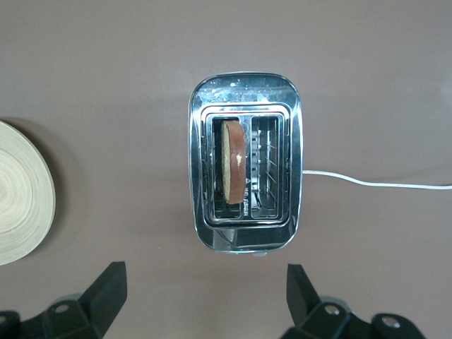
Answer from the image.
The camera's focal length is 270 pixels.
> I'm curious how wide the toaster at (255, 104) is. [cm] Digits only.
15.5
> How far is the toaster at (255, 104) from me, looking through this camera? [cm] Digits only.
35.7
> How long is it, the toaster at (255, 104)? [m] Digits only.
0.248
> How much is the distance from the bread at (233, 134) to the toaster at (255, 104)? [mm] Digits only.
65
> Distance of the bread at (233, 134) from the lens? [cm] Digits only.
31.9
